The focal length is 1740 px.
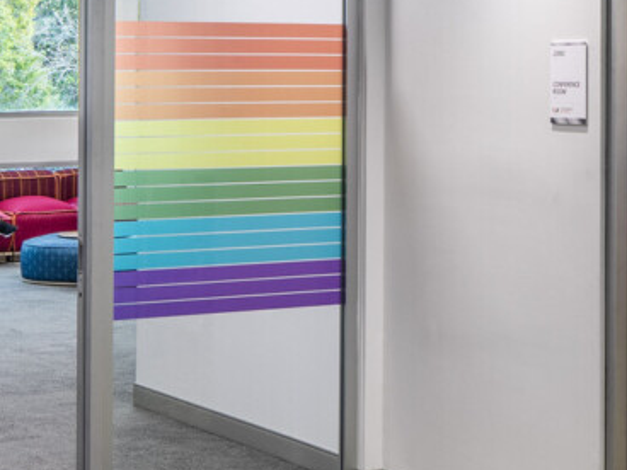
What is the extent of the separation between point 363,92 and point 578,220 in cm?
104

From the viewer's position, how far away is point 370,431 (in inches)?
224

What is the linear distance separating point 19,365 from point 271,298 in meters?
3.09

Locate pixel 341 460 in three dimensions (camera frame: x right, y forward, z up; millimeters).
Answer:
(91, 5745, -743)

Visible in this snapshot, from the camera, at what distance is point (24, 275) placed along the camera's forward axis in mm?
11629

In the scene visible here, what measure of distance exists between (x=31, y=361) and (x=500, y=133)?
3962mm

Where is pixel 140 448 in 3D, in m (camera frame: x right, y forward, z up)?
(-0.60, 5.97, -0.74)

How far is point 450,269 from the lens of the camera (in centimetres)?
534

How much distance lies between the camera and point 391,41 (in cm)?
560

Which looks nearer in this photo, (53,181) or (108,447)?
(108,447)

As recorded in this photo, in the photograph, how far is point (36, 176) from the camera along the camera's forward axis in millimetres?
13721

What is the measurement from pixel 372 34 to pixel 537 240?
39.1 inches

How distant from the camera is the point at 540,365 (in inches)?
198

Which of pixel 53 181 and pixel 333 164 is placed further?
pixel 53 181

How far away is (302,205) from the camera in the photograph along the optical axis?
18.3ft

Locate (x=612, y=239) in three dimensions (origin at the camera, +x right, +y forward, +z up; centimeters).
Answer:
(81, 474, -1)

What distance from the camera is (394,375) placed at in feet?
18.6

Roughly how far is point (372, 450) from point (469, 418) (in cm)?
51

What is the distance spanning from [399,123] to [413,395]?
0.87m

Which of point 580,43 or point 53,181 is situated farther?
point 53,181

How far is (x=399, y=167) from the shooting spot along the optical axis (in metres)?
5.58
